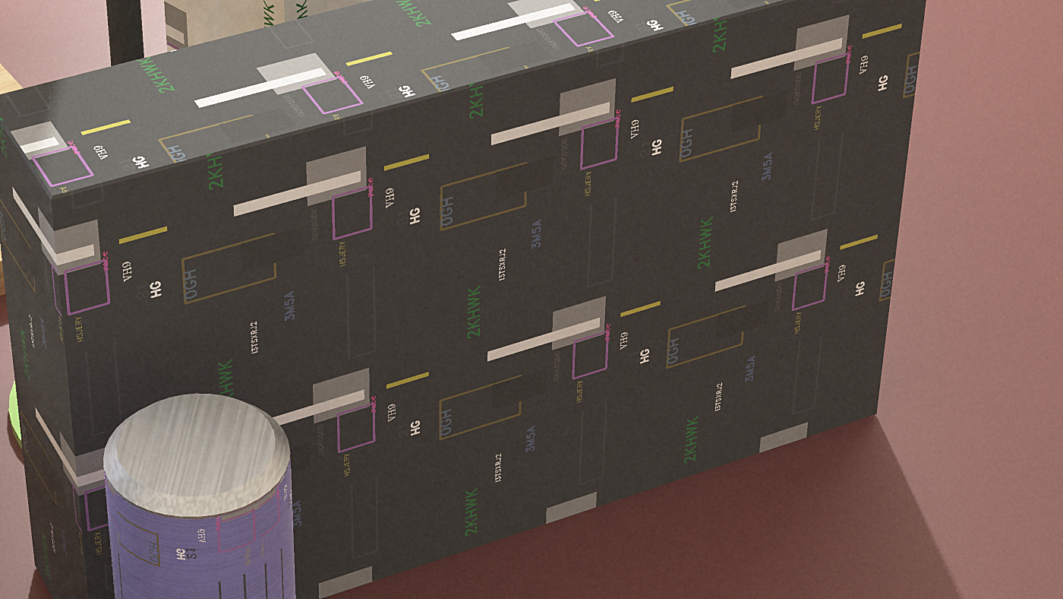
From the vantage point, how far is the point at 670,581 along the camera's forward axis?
101.1cm

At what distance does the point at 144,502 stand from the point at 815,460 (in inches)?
11.96

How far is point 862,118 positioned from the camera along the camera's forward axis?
992mm

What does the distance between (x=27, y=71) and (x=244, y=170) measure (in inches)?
15.29

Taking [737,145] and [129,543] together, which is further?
[737,145]

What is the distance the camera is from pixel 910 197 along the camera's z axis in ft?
3.900

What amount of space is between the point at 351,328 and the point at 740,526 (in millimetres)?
174

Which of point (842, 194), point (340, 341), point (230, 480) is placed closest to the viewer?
point (230, 480)

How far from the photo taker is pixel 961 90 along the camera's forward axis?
1249mm

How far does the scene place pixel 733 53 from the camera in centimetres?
94.8

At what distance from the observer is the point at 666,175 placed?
96.4 centimetres

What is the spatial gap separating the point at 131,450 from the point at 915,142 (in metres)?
0.466

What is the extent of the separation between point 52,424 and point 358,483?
0.106 meters

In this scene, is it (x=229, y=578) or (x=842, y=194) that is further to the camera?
(x=842, y=194)

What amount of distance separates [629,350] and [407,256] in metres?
0.105

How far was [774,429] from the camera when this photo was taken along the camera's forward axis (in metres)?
1.060

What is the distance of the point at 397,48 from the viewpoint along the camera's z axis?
91.9 centimetres

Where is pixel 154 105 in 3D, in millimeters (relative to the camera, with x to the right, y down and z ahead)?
(-112, -57, 892)

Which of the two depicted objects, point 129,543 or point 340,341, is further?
point 340,341

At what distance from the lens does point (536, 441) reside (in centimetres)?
100.6

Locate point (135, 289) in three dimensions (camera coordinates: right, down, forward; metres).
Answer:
(-0.117, -0.003, 0.888)

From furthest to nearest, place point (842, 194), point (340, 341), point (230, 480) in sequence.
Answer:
1. point (842, 194)
2. point (340, 341)
3. point (230, 480)

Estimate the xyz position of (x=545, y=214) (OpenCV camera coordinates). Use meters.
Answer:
(0.004, -0.027, 0.949)
